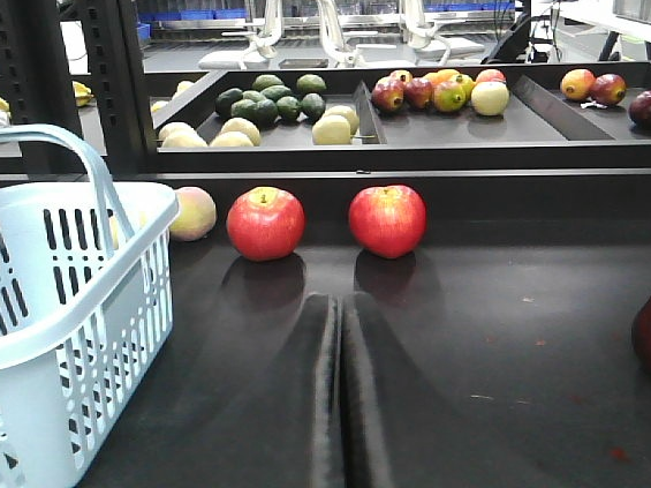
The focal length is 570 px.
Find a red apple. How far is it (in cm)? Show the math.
Pixel: (265, 219)
Edge pixels: (227, 231), (304, 215)
Apparent span = sqrt((304 - 227)^2 + (231 - 215)^2) = 79 px
True span: about 9.7 cm
Depth = focal length * true span / apparent span = 570 * 9.7 / 79 = 70.0 cm
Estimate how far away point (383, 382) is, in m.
0.082
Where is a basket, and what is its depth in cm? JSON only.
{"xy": [73, 306], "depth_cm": 36.8}
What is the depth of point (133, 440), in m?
0.464
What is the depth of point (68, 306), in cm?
36.7
